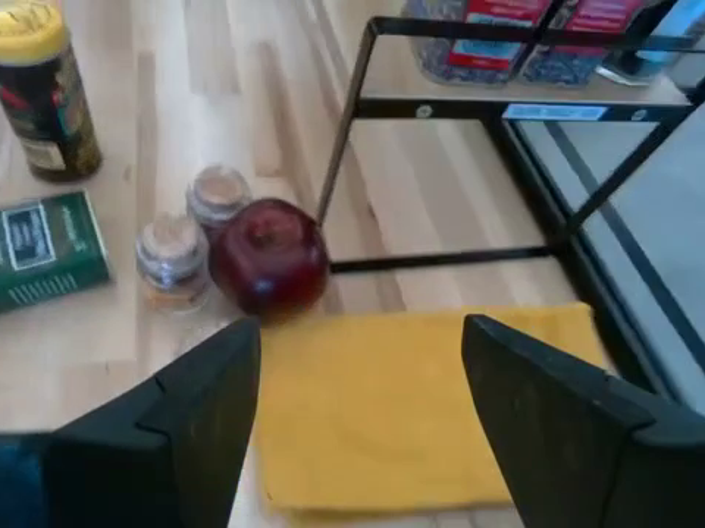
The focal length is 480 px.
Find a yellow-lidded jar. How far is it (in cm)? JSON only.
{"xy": [33, 81], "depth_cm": 26.6}
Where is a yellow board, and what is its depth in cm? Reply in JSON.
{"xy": [401, 404], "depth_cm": 28.2}
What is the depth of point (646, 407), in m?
0.064
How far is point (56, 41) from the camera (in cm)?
26.1
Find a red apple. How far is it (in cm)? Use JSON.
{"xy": [272, 257], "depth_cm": 24.7}
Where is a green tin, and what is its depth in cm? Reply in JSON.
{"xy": [24, 253], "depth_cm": 26.4}
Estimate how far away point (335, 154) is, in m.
0.240
